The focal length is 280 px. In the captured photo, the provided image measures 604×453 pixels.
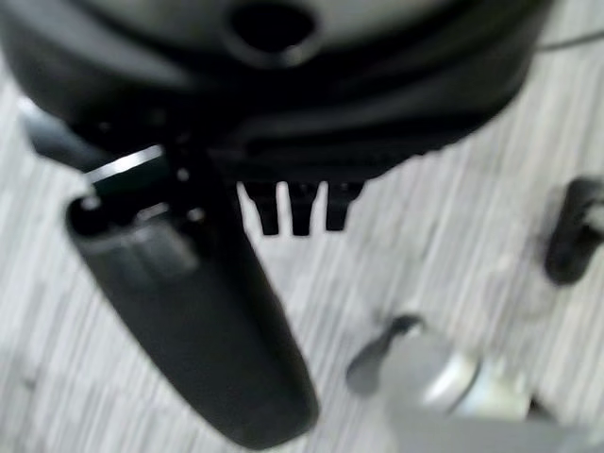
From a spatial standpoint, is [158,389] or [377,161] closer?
[377,161]

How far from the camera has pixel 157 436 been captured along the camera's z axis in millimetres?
606

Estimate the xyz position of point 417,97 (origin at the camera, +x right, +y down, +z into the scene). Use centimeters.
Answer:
(2.2, -2.7, 5.5)

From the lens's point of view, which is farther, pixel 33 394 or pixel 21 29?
pixel 33 394

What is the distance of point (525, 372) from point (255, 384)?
64.5cm

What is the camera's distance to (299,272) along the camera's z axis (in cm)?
56.6

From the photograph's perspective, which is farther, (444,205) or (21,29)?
(444,205)

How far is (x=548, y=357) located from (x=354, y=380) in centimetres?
35.5

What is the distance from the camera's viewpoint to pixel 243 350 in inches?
2.83

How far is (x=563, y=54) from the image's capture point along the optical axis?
508 millimetres

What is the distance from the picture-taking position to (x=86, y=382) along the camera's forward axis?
0.627 m

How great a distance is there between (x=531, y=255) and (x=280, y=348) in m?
0.607

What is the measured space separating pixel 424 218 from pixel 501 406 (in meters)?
0.335

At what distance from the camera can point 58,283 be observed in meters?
0.632

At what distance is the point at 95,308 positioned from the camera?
0.616m

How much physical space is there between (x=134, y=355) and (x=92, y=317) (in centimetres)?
12.5

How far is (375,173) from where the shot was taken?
0.076 m

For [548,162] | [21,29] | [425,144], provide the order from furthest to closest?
1. [548,162]
2. [425,144]
3. [21,29]

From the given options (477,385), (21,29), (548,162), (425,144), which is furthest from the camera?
(548,162)

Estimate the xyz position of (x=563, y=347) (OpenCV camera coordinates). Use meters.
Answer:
(0.475, 0.201, 0.510)

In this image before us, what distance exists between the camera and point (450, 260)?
53.0 centimetres

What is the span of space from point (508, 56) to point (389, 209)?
50.6 centimetres

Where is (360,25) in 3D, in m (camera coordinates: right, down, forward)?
(0.009, -0.033, 0.044)
